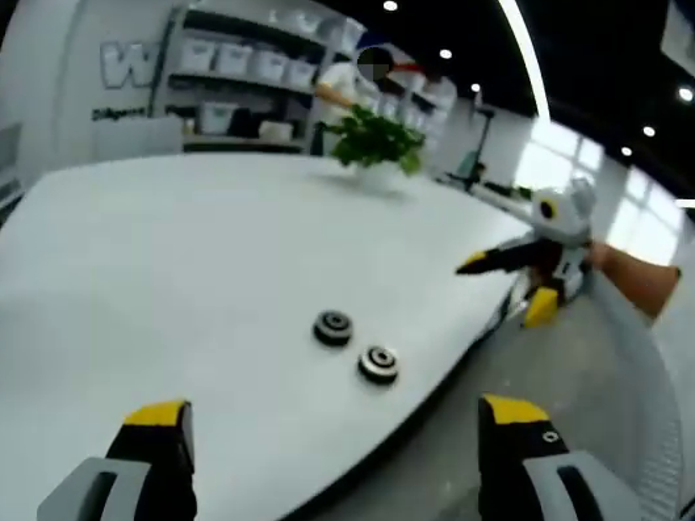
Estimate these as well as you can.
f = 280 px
[request] Work out whether the spot at pixel (195, 188) or the spot at pixel (335, 190) is the more distant one. Answer in JSON.
[reply] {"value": "spot at pixel (335, 190)"}
[request] Can you tell how far the spot at pixel (467, 364) is from the camera in cm? Answer in JSON.
[reply] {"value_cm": 33.1}
[request] what is distance of the spot at pixel (280, 51) to the camera
Answer in cm. Answer in JSON.
[reply] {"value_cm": 220.2}
[request] How far does the camera sit from the spot at pixel (565, 301) in cm? Answer in JSON.
[reply] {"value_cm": 22.5}
